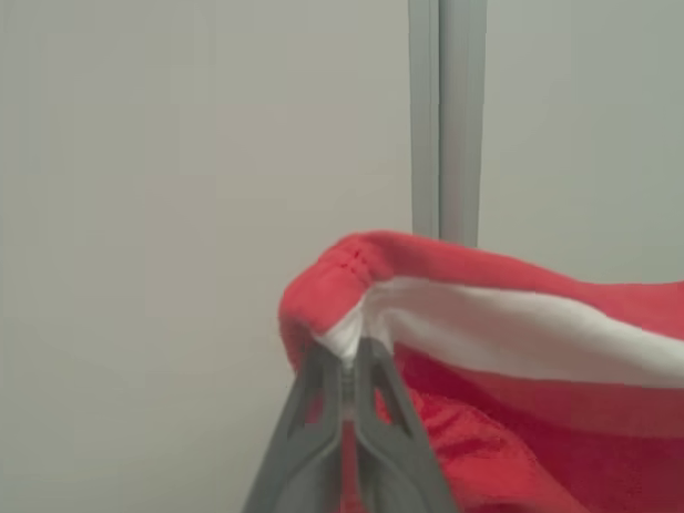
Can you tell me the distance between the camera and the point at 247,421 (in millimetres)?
464

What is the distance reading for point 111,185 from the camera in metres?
0.365

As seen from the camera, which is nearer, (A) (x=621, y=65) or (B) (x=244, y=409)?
(B) (x=244, y=409)

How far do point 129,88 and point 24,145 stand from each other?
0.071m

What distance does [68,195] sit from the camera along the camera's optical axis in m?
0.356

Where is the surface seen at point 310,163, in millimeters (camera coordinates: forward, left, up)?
(427, 23, 70)

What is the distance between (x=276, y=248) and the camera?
432mm

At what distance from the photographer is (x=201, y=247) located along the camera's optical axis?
0.405 meters

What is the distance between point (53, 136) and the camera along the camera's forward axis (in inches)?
13.55

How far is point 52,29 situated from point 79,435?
275mm

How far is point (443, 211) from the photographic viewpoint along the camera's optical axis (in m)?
0.502

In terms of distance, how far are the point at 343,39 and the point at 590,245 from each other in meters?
0.352

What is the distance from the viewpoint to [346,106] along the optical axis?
1.404 ft

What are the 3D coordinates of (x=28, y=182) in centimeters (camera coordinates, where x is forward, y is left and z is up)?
(34.3, 19.2, 4.5)

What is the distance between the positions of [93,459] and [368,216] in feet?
0.952

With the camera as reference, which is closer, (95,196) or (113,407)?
(95,196)

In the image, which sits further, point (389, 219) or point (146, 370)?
point (389, 219)

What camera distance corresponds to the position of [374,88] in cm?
43.5

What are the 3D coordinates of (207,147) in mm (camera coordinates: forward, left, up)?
(387, 92, 74)

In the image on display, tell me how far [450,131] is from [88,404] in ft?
1.194

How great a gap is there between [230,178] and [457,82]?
0.686ft

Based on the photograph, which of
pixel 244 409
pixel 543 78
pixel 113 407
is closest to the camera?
pixel 113 407

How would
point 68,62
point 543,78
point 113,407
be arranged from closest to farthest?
1. point 68,62
2. point 113,407
3. point 543,78
